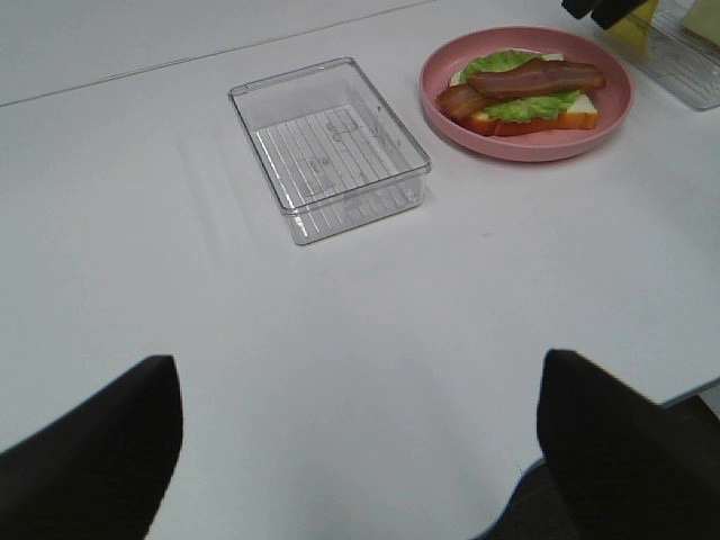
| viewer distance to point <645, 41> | 60 cm. |
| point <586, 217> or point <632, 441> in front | Point <632, 441>. |
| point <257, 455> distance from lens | 36 cm. |
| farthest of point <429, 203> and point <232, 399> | Point <429, 203>. |
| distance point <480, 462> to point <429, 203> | 23 cm. |
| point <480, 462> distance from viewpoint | 35 cm. |
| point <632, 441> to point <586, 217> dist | 43 cm. |
